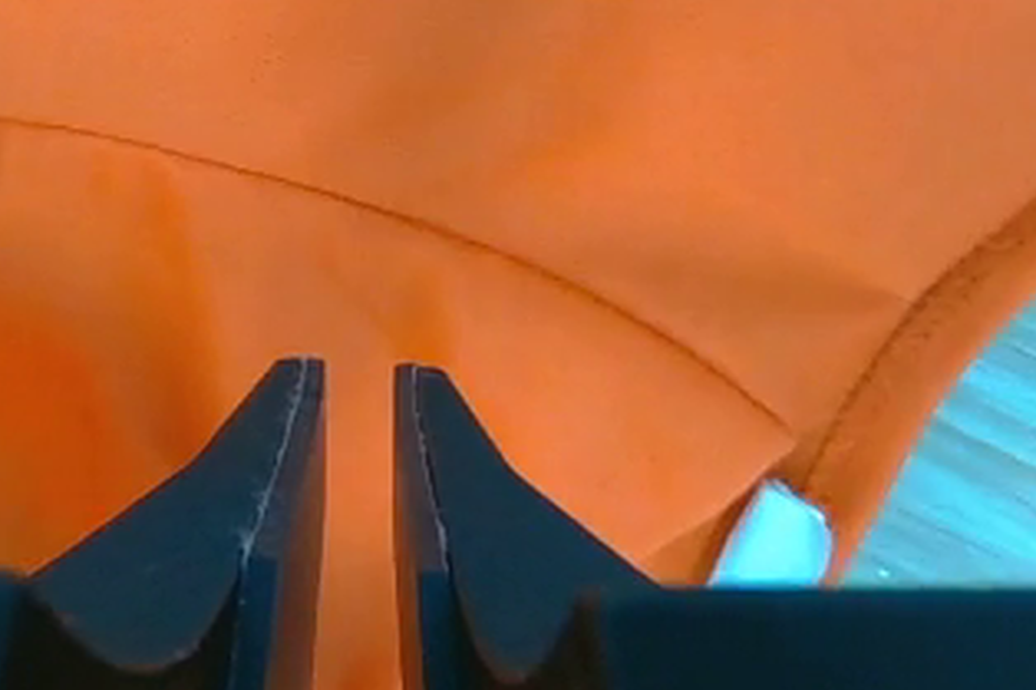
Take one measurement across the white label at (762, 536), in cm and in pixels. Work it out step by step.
Actual size ≈ 1.7 cm
Edges: (727, 536), (829, 536)
Size in pixels = 829 - 727 = 102 px
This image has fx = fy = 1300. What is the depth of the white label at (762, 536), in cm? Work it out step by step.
Distance = focal length · actual size / size in pixels = 1300 · 1.7 / 102 = 21.7 cm
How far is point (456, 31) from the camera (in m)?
0.209
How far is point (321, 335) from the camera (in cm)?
21.7
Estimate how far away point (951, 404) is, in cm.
22.5
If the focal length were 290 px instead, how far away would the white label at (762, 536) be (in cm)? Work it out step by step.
Distance = focal length · actual size / size in pixels = 290 · 1.7 / 102 = 4.8 cm
